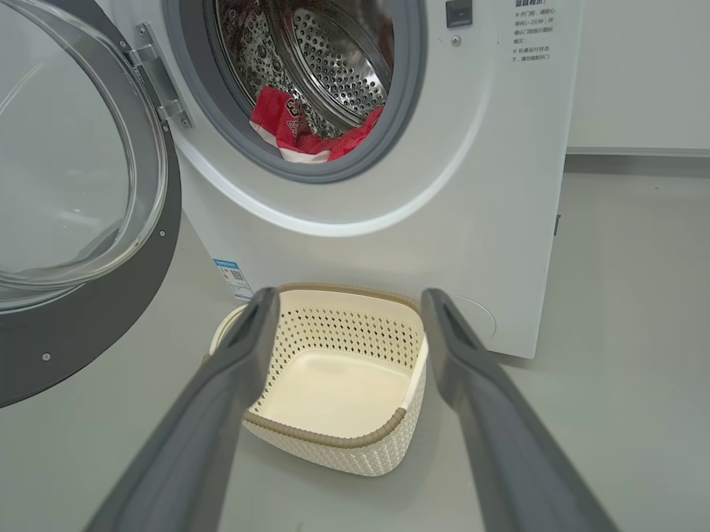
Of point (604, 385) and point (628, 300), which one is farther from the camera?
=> Point (628, 300).
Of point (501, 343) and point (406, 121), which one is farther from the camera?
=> Point (501, 343).
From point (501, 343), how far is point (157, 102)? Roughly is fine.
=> Approx. 0.57 metres.
